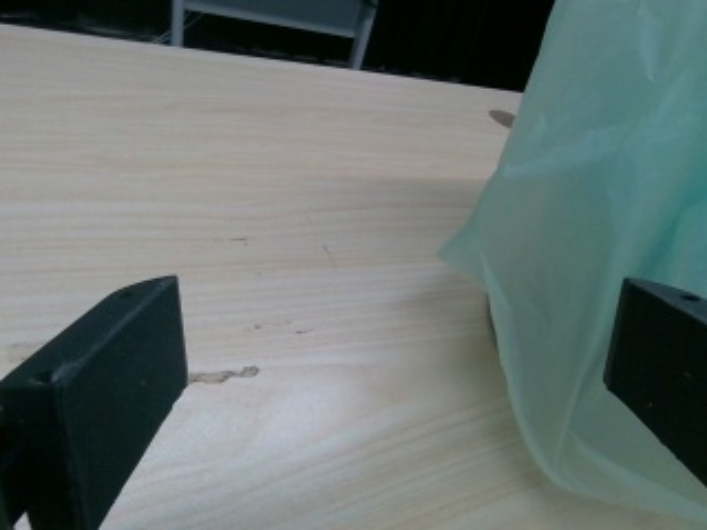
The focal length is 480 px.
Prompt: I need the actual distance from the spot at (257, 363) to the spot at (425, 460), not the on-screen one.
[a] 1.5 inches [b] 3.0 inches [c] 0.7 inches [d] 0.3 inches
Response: [b]

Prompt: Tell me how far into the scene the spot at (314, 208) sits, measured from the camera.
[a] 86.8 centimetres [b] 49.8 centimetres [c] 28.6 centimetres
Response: [c]

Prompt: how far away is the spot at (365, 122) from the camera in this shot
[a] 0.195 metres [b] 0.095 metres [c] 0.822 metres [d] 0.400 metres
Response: [d]

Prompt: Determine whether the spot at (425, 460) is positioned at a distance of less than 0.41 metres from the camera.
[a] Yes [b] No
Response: [a]

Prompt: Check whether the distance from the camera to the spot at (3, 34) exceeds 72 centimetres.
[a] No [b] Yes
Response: [a]

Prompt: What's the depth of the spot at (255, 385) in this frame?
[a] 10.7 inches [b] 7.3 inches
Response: [b]

